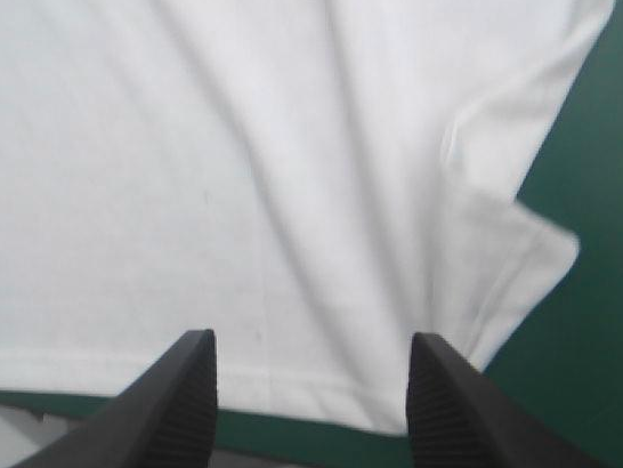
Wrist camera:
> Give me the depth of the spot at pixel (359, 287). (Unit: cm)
Around 23.5cm.
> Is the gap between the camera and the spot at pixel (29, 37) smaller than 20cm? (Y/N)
N
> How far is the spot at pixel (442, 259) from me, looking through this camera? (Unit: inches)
It's 8.7in away.
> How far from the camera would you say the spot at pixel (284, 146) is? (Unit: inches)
Its depth is about 9.2in.
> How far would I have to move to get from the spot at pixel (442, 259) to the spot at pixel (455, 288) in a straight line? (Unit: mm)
roughly 12mm
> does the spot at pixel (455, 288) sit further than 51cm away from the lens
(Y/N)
N
